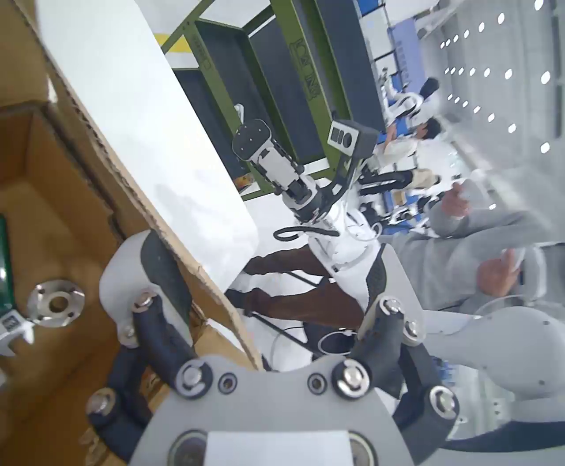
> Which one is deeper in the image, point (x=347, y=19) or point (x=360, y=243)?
Point (x=347, y=19)
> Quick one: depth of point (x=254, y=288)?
About 1205 mm
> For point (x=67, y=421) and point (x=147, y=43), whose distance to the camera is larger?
Point (x=147, y=43)
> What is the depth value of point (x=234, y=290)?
About 1282 mm
